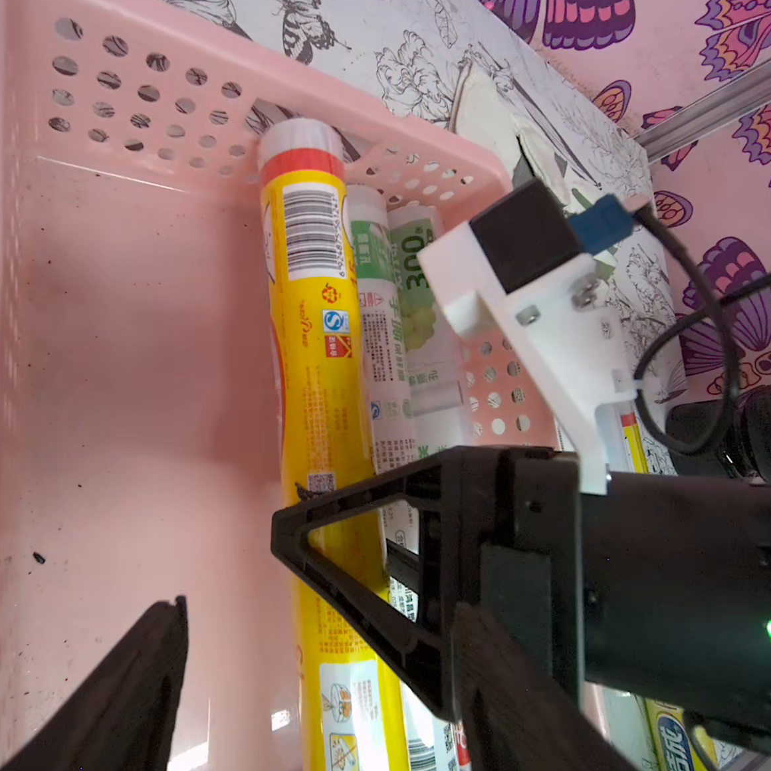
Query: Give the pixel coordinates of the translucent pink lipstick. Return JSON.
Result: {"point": null}
Query: Locate the yellow plastic wrap roll and estimate the distance from the camera (centimetres). Return JSON.
Result: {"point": [312, 371], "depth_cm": 17.5}
Query: distance from camera to the pink basket at (119, 398)? In centimetres, please. Return JSON.
Result: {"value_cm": 20.2}
